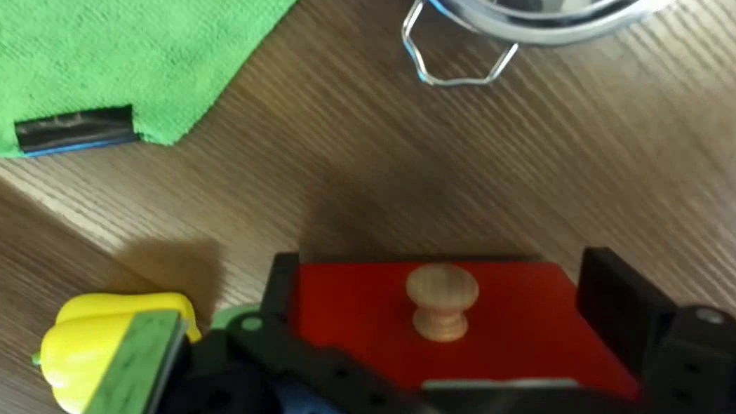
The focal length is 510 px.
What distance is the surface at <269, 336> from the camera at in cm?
10.9 centimeters.
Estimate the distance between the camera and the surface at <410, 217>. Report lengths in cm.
22.4 centimeters.
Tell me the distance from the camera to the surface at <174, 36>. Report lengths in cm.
19.1 centimeters.
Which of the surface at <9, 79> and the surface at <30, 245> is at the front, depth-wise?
The surface at <9, 79>.
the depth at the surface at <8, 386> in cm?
27.5 centimeters.
